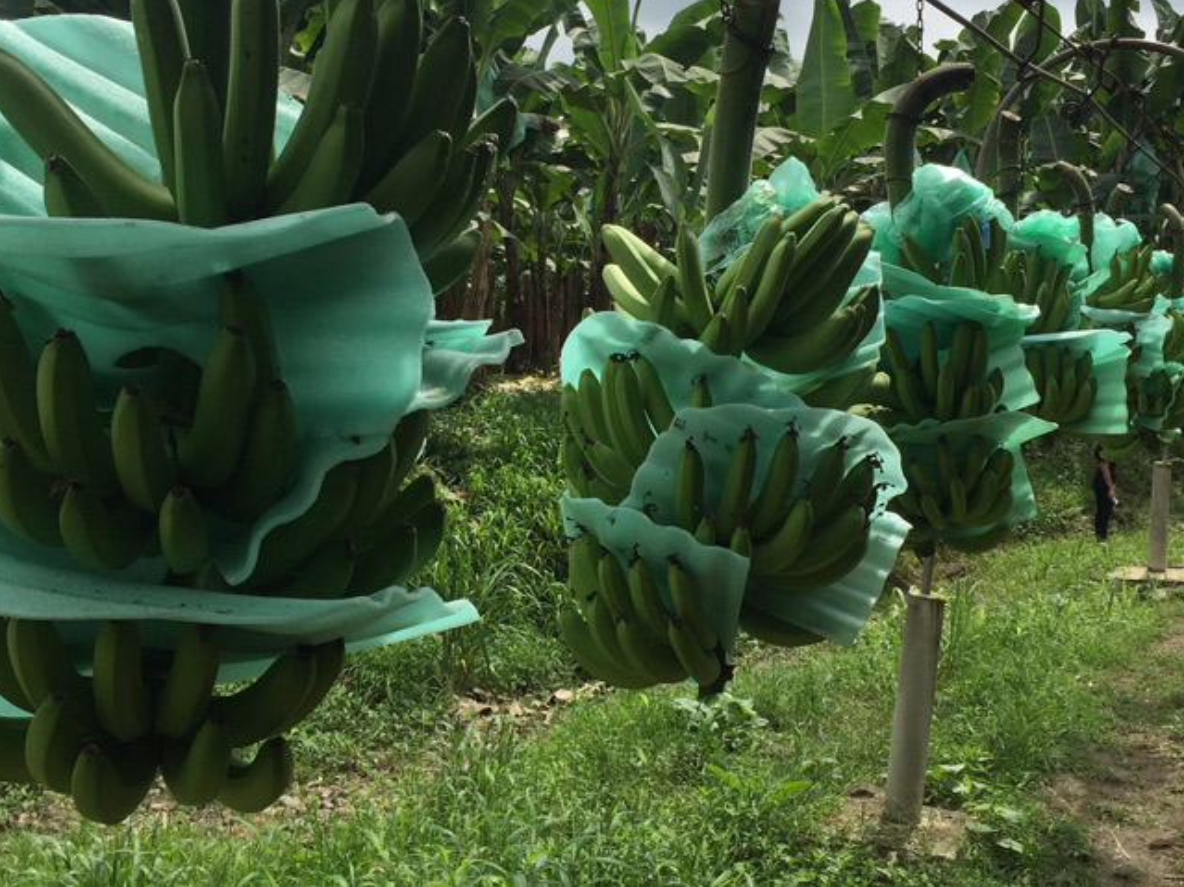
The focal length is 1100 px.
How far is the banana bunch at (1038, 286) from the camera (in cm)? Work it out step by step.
Opposite edges: (1034, 250), (1034, 334)
True size ≈ 27.9 cm
Size in the image = 334 − 250 = 84 px
Distance = focal length × true size / size in the image = 1100 × 27.9 / 84 = 365.4 cm
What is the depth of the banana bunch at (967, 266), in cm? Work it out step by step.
Opposite edges: (901, 237), (1027, 265)
True size ≈ 37.2 cm
Size in the image = √((1027 − 901)² + (265 − 237)²) = 129 px
Distance = focal length × true size / size in the image = 1100 × 37.2 / 129 = 317.2 cm
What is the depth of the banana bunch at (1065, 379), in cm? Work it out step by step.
Opposite edges: (1060, 341), (1061, 427)
True size ≈ 30.6 cm
Size in the image = √((1061 − 1060)² + (427 − 341)²) = 86 px
Distance = focal length × true size / size in the image = 1100 × 30.6 / 86 = 391.4 cm
